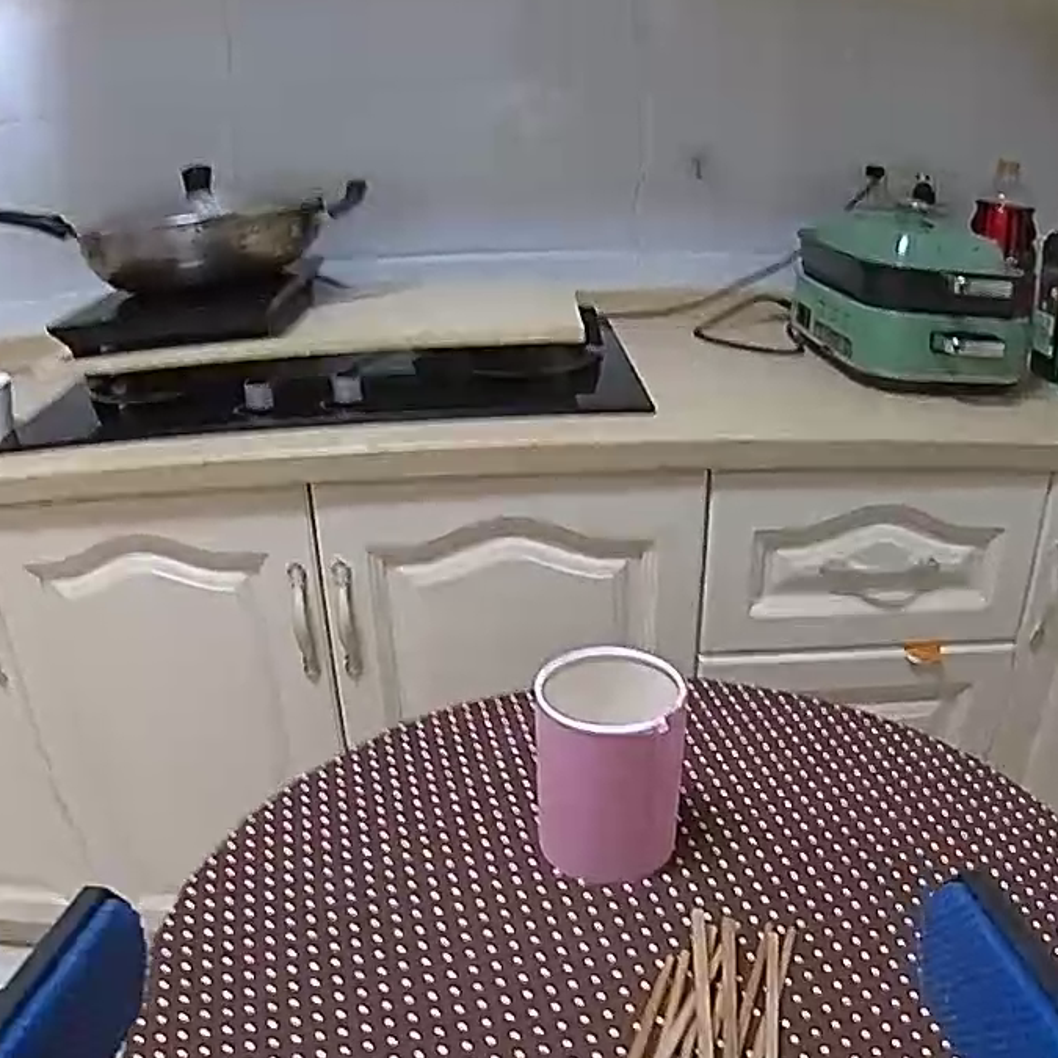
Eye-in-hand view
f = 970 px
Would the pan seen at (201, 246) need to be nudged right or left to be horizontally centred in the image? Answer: right
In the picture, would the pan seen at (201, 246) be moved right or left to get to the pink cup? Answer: right
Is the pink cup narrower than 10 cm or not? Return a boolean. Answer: true
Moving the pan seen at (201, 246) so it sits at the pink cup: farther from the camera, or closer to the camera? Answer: closer
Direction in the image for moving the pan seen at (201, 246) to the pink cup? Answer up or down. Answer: down
